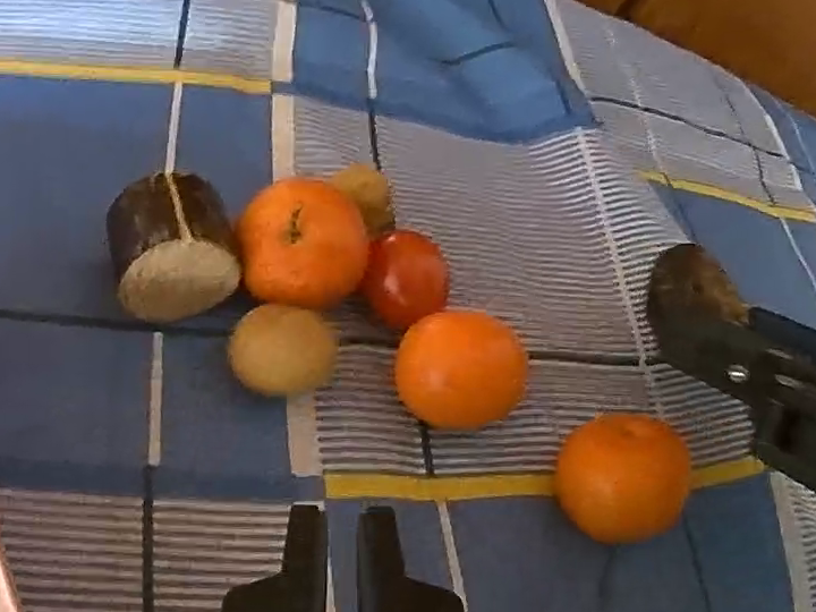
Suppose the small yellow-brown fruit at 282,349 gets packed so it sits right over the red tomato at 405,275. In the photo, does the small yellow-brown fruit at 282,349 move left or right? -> right
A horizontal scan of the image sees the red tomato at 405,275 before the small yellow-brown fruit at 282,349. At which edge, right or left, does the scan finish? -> left
